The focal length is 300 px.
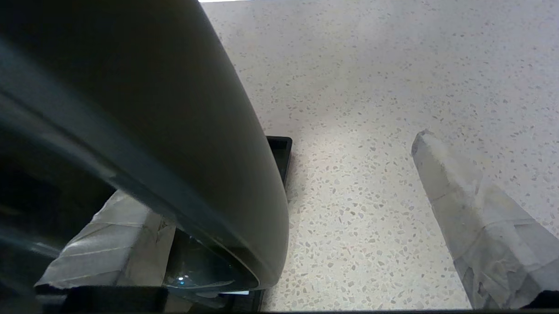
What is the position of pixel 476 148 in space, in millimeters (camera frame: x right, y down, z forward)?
(177, -8, 265)

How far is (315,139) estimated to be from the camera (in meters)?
0.274

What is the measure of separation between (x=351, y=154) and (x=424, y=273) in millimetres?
108

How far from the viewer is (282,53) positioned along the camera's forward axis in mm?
332

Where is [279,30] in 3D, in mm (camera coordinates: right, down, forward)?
(1, -150, 352)

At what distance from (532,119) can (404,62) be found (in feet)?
0.417

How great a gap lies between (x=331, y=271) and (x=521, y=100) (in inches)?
9.55

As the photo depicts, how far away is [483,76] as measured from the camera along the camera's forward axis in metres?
0.303

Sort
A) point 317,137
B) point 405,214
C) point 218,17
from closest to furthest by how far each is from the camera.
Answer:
point 405,214 → point 317,137 → point 218,17

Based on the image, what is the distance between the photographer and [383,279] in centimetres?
20.7

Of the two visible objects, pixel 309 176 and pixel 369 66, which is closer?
pixel 309 176

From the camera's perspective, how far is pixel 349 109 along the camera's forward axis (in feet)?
0.940

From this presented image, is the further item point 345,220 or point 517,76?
point 517,76

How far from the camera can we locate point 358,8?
358 mm

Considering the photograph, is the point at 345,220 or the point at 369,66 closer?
the point at 345,220

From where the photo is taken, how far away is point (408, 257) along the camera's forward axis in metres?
0.212

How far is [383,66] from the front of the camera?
0.313 m

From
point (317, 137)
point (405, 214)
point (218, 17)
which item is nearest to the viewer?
point (405, 214)

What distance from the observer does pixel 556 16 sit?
0.326 meters

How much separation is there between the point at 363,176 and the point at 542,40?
0.841 feet

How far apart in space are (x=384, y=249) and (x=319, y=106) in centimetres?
14.5

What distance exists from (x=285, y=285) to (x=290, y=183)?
0.083 meters

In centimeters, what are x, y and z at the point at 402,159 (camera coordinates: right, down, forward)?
(10.5, 0.2, 25.3)
